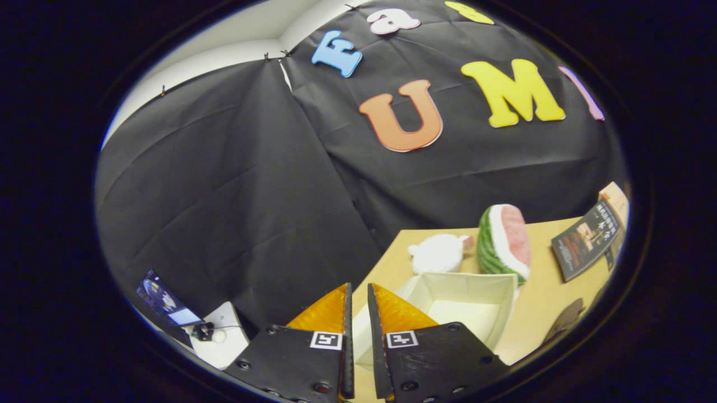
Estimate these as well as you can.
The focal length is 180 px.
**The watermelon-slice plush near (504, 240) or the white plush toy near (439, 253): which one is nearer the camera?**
watermelon-slice plush

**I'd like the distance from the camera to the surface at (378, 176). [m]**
0.822

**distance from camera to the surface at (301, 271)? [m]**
0.815

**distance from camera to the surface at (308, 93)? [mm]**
751

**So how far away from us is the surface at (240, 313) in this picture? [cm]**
63.4

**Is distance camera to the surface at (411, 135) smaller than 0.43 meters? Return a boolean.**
False

